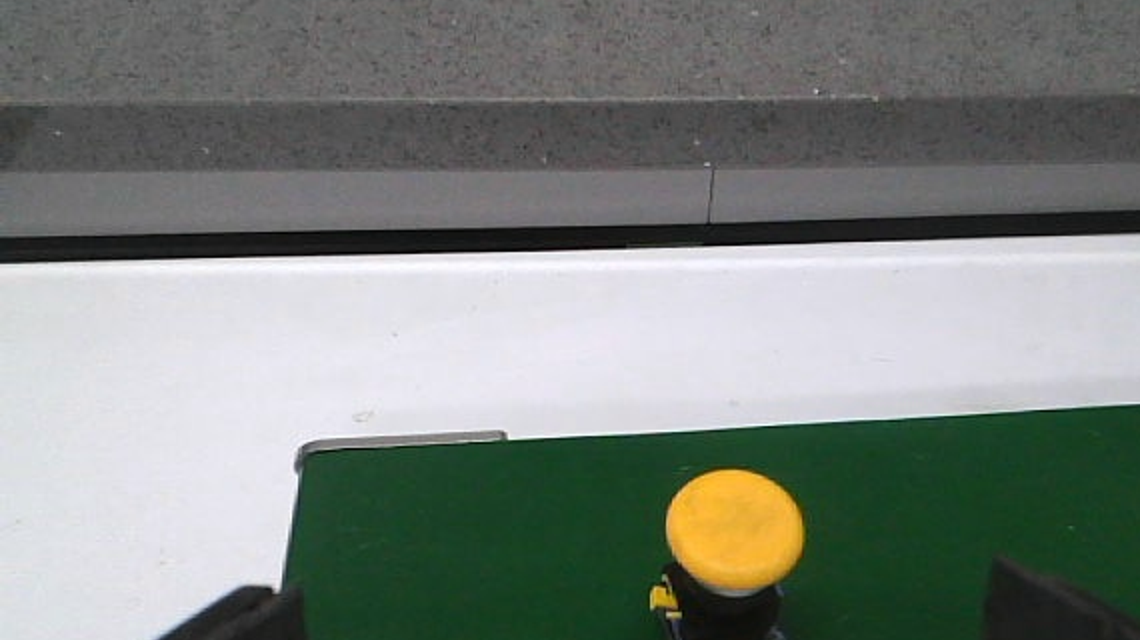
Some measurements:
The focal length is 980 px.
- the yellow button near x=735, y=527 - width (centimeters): 3.7
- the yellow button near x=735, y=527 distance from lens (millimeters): 271
